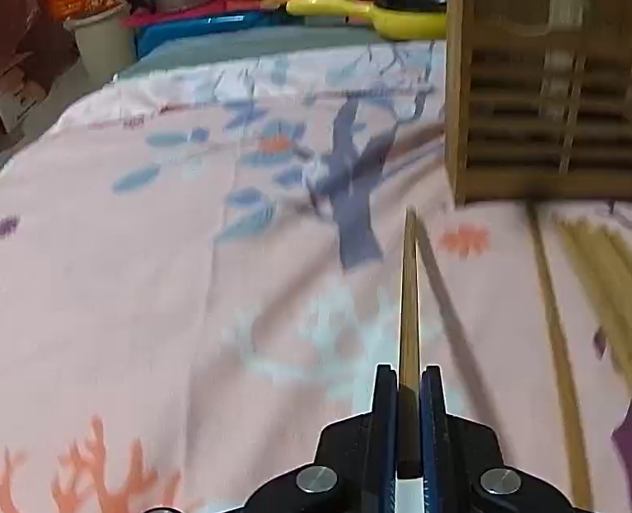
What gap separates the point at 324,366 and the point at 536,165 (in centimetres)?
18.2

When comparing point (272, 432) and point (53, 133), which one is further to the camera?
point (53, 133)

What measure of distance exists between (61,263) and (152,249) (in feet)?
0.217

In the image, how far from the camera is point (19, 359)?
0.238 meters

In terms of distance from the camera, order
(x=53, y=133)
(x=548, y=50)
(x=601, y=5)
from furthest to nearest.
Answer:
(x=53, y=133)
(x=601, y=5)
(x=548, y=50)

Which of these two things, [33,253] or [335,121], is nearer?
[33,253]

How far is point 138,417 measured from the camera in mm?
207

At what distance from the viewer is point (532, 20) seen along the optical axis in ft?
0.921

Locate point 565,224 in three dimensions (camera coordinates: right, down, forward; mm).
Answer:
(147, -19, 273)

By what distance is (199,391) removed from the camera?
215 millimetres

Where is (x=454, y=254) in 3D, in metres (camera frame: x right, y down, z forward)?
(0.075, -0.001, 0.269)

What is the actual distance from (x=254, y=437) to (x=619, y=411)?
154 millimetres

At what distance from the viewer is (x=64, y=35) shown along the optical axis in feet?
5.891

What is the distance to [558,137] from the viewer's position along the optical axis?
0.277 meters

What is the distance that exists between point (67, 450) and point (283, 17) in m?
0.751

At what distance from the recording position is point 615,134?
26.4 centimetres

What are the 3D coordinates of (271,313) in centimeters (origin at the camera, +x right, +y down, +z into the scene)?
(-2.2, 2.8, 24.7)

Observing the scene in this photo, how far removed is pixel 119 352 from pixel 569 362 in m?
0.214

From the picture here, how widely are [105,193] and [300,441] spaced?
0.255 m

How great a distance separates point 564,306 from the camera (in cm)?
23.0

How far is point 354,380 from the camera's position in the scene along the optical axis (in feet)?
0.698

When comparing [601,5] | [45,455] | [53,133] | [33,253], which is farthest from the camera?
[53,133]
